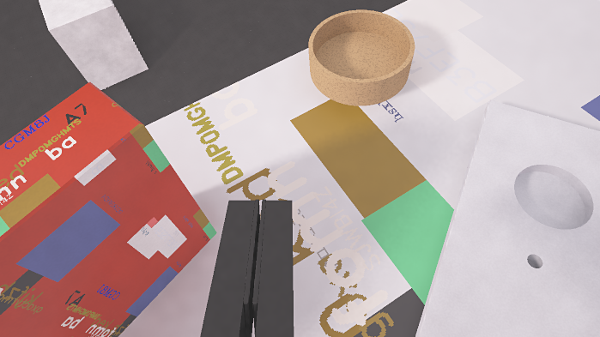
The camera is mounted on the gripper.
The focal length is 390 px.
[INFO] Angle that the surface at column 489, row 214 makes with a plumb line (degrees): 90
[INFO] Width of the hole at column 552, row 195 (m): 0.04
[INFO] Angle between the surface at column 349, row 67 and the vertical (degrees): 90
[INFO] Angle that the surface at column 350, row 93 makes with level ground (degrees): 90
